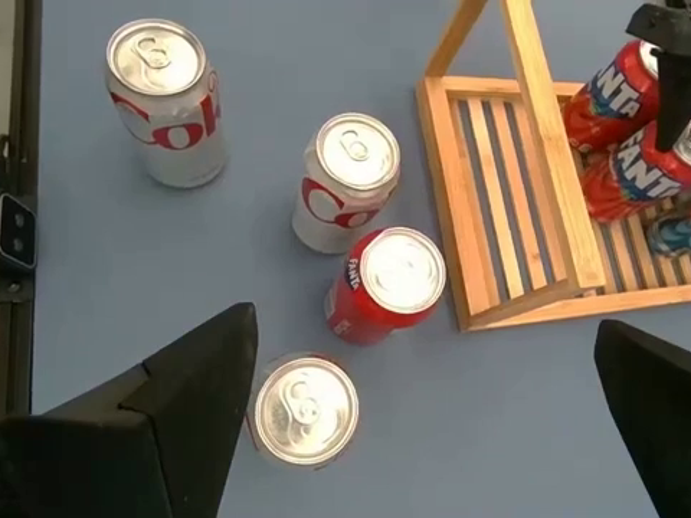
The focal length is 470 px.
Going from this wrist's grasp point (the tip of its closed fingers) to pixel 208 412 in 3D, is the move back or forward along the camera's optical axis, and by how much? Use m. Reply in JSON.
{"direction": "back", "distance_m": 0.027}

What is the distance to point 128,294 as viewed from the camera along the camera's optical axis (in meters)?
0.36

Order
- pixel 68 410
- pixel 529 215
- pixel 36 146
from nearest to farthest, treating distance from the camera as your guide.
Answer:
pixel 68 410, pixel 36 146, pixel 529 215

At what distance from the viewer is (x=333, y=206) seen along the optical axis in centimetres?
31.0

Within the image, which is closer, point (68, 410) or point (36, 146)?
point (68, 410)

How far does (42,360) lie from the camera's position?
0.34 meters

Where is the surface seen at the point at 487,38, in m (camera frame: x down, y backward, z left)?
(-0.247, -0.505, -0.159)

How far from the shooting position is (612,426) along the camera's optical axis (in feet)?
1.32

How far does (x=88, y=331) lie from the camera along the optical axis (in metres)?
0.35

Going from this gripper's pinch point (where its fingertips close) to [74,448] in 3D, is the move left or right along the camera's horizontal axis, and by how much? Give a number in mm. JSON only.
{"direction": "left", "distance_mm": 50}

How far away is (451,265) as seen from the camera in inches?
16.06

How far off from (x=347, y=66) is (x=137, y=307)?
28.8cm

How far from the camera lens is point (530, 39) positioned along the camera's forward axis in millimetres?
292

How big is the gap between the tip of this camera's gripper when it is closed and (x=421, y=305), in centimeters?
17.4

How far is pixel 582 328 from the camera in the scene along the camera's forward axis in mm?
424

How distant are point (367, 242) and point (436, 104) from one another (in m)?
0.21

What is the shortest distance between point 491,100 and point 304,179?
0.878ft

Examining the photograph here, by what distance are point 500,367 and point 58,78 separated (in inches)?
17.40

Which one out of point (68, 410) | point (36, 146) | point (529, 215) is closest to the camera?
point (68, 410)

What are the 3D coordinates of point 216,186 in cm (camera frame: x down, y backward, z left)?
(-6.0, -40.0, 10.5)

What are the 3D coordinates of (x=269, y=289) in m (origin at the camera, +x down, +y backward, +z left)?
(0.025, -0.384, 0.059)

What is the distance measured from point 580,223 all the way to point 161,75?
0.26 metres

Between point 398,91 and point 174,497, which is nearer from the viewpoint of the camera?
point 174,497

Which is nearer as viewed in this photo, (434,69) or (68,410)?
(68,410)

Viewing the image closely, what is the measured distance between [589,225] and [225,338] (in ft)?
0.79

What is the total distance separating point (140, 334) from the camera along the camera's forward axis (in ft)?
1.18

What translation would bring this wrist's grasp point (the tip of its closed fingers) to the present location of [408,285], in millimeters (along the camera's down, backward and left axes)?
(-2, -174, -15)
